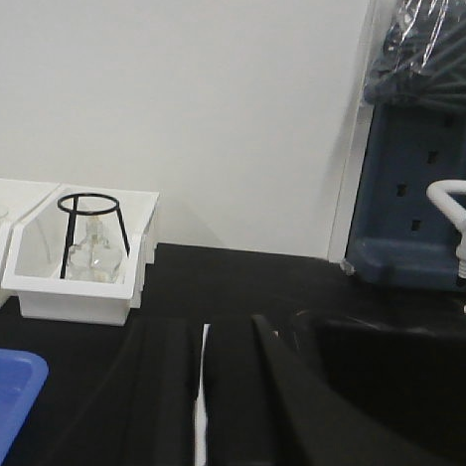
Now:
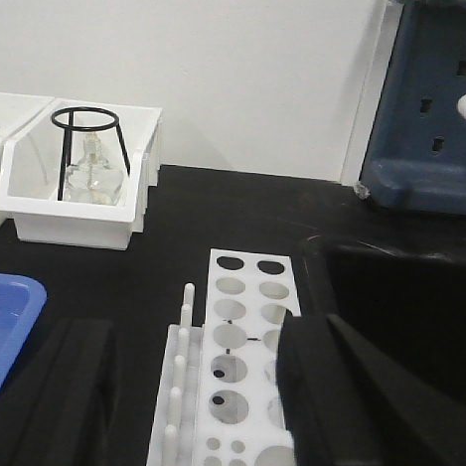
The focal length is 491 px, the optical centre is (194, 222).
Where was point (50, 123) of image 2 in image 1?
[56, 208]
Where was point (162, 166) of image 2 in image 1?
[159, 244]
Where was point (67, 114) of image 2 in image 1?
[71, 200]
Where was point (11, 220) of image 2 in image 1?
[15, 297]
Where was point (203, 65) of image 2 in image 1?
[197, 153]
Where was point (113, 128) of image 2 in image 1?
[114, 212]
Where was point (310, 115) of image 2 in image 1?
[296, 198]
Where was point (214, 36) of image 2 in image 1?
[206, 129]
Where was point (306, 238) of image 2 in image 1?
[296, 314]
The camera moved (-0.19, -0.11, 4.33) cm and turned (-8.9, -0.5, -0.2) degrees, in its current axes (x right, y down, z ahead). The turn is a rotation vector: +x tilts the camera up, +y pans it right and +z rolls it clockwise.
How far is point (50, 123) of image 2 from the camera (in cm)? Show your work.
In image 1: (56, 208)
Lens distortion: small
With the camera's turn undone = (56, 208) rotated by (8.9, 0.5, 0.2) degrees = (59, 130)
Shift in x = 59 - 50 = 9 px, too small to triangulate
Depth by eye ≈ 65.5 cm
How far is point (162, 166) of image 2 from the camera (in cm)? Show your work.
In image 1: (159, 244)
Lens distortion: small
With the camera's turn undone = (159, 244) rotated by (8.9, 0.5, 0.2) degrees = (163, 167)
Shift in x = 163 - 162 = 1 px, too small to triangulate
Depth by eye ≈ 80.6 cm
